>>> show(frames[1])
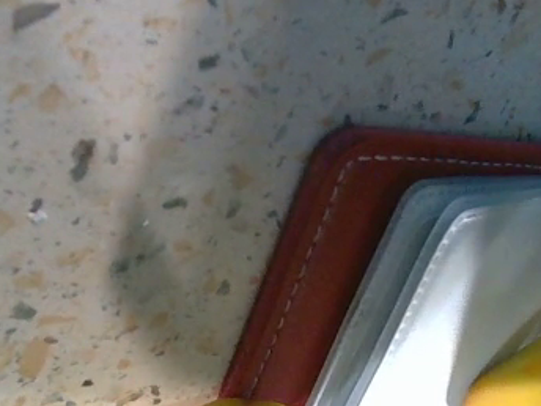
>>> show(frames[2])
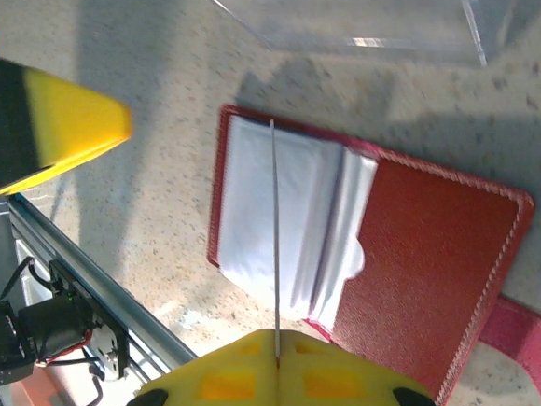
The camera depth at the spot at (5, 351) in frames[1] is six centimetres.
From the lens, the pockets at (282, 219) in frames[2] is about nineteen centimetres away.
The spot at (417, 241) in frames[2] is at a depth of fourteen centimetres.
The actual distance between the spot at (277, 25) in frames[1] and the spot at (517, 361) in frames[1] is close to ten centimetres.
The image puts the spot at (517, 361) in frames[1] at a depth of thirteen centimetres.
